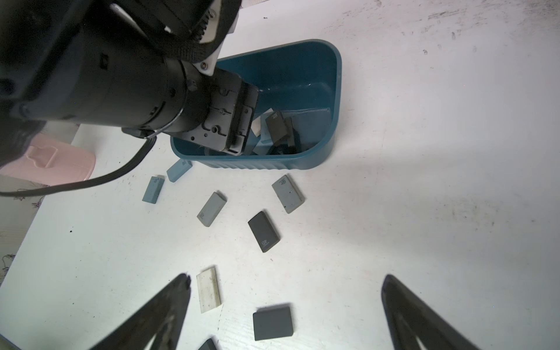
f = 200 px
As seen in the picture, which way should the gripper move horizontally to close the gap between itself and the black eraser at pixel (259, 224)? Left.
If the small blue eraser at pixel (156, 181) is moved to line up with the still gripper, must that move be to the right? Yes.
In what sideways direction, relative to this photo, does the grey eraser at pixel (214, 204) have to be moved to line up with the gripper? Right.
